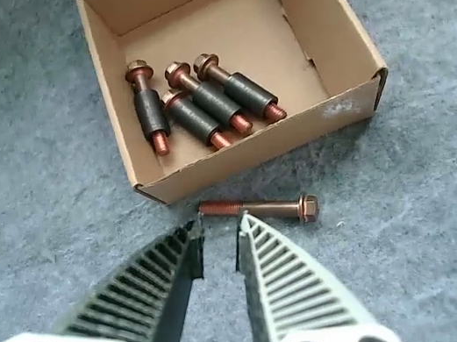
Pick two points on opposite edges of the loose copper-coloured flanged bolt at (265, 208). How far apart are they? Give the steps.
Physical size ≈ 7.8 cm
Opposite edges: (197, 208), (318, 208)
Size in pixels = 318 − 197 = 121 px
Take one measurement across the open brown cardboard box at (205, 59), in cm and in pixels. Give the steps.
Physical size ≈ 15.3 cm
Opposite edges: (105, 103), (345, 0)
Size in pixels = √((345 − 105)² + (103 − 0)²) = 261 px
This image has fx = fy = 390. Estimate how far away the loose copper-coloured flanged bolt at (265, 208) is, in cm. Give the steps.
Distance = focal length × physical size ÷ size in pixels = 390 × 7.8 ÷ 121 = 25.1 cm
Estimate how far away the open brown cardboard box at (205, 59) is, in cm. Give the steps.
Distance = focal length × physical size ÷ size in pixels = 390 × 15.3 ÷ 261 = 22.9 cm
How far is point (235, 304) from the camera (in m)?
0.241
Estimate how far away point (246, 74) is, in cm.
28.3
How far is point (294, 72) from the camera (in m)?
0.274
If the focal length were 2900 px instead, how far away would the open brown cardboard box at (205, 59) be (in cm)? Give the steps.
Distance = focal length × physical size ÷ size in pixels = 2900 × 15.3 ÷ 261 = 170.0 cm
